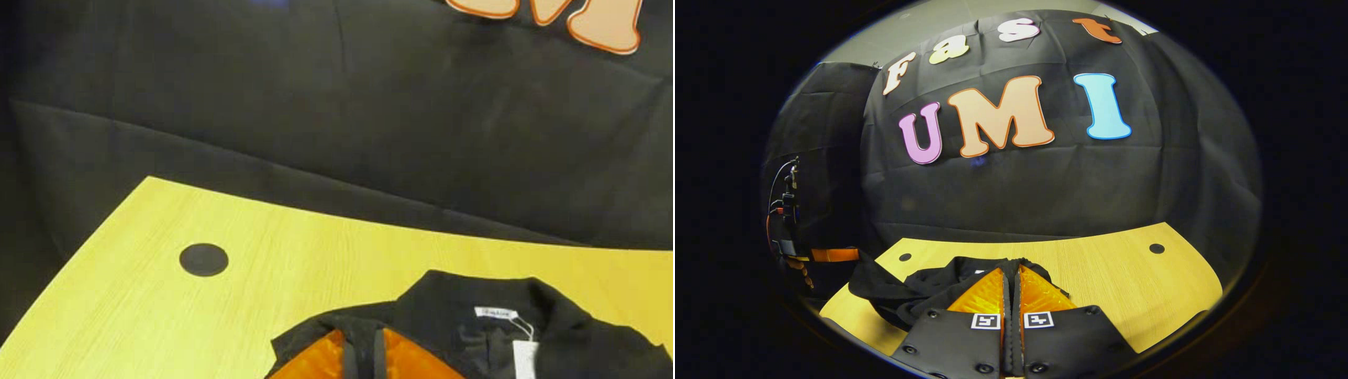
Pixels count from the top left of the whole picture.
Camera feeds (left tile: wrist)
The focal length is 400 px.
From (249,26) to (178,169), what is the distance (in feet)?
0.996

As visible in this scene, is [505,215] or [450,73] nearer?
[450,73]

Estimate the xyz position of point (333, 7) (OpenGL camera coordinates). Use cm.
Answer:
(-0.8, 28.8, -49.5)

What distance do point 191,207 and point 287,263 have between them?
0.474 ft

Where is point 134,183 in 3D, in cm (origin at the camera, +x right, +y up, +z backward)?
(-38.1, 0.3, -66.5)

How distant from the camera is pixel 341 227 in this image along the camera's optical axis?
46.7cm

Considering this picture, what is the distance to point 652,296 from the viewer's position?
400 mm

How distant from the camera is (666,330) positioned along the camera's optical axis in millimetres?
337

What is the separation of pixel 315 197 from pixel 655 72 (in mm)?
610

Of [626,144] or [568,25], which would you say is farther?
[626,144]

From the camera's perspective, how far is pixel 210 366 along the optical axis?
0.273 metres

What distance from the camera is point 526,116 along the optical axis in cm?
52.1

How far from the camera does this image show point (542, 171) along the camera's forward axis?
55.7 centimetres

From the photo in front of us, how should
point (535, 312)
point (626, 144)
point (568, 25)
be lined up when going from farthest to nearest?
1. point (626, 144)
2. point (568, 25)
3. point (535, 312)

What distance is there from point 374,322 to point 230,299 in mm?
131

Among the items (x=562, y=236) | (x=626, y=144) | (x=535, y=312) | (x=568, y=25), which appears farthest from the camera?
(x=562, y=236)

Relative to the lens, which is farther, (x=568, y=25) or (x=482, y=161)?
(x=482, y=161)

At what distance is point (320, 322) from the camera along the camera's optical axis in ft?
1.048

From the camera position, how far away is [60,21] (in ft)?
1.688

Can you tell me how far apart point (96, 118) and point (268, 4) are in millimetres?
394

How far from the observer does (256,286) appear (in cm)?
36.0

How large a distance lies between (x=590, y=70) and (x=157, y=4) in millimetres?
690

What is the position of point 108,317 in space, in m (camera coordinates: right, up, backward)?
(-0.202, -0.132, -0.286)
